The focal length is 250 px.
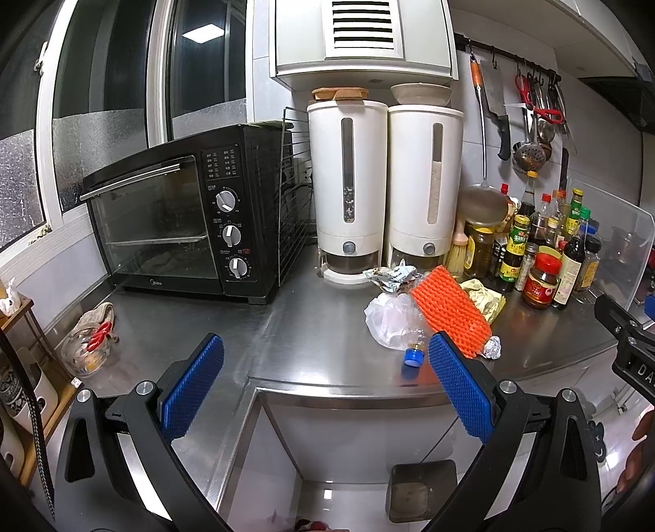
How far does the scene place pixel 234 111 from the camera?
27.85 inches

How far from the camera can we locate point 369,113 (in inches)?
15.80

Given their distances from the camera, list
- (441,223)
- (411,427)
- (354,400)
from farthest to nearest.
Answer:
(441,223) → (411,427) → (354,400)

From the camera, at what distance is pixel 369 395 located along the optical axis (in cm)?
31.2

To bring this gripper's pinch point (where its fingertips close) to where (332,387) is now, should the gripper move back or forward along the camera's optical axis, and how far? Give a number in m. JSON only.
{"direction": "forward", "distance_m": 0.197}

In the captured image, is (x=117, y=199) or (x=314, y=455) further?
(x=314, y=455)

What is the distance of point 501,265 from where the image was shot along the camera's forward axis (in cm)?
50.6

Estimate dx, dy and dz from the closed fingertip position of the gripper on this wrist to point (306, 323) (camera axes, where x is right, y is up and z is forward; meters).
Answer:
(-0.039, -0.074, 0.328)

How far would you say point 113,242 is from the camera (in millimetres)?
486

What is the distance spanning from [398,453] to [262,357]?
1.442ft

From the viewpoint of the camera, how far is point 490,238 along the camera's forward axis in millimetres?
514

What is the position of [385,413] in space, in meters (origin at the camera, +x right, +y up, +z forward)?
(0.101, -0.259, 0.374)

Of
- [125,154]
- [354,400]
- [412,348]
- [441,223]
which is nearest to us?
[354,400]

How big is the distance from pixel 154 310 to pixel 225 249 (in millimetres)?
258

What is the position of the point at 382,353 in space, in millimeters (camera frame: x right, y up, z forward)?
(88, -143, 381)

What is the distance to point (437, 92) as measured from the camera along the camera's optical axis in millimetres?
373

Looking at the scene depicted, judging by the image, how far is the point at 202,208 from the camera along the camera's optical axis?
417 mm

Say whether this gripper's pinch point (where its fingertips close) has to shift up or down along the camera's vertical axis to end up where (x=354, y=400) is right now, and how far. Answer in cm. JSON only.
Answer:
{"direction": "down", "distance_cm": 15.5}

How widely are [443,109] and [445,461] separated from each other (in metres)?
0.888

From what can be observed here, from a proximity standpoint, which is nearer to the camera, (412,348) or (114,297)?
(412,348)

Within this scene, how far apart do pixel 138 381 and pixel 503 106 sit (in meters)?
1.033

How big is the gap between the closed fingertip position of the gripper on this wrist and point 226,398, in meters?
0.276

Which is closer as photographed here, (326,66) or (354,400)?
(354,400)

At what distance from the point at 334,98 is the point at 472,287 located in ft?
1.342

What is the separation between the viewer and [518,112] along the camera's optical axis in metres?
0.460

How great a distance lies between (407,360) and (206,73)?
41.46 inches

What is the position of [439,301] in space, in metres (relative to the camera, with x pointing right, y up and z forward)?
(0.160, -0.054, 0.335)
